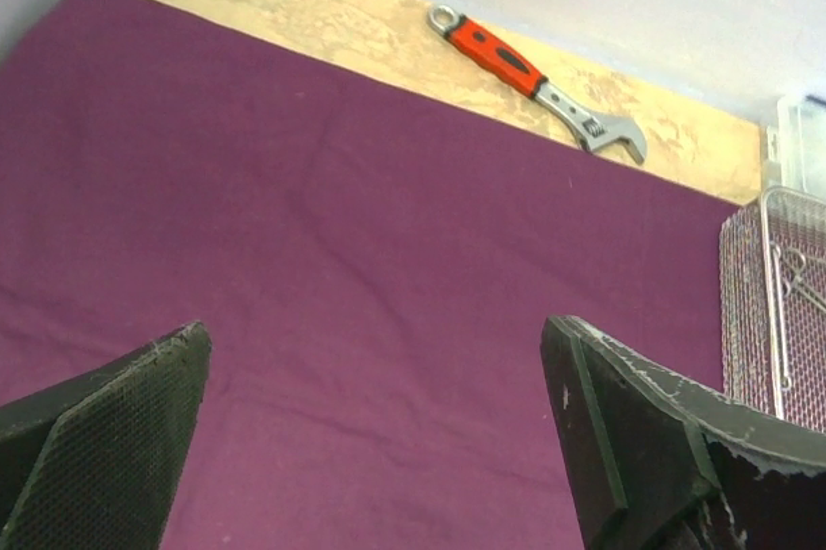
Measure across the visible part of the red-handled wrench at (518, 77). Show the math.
Actual span ≈ 25.0 cm
Endpoints: (429, 22), (644, 157)
Span in the image = √((644 − 429)² + (157 − 22)²) = 254 px
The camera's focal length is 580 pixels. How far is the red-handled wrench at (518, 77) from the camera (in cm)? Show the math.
Depth = focal length × actual span / span in the image = 580 × 25.0 / 254 = 57.1 cm
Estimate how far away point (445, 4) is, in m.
0.595
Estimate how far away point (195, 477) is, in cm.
37.8
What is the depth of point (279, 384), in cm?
41.3
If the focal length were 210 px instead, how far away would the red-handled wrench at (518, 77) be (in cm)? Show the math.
Depth = focal length × actual span / span in the image = 210 × 25.0 / 254 = 20.7 cm
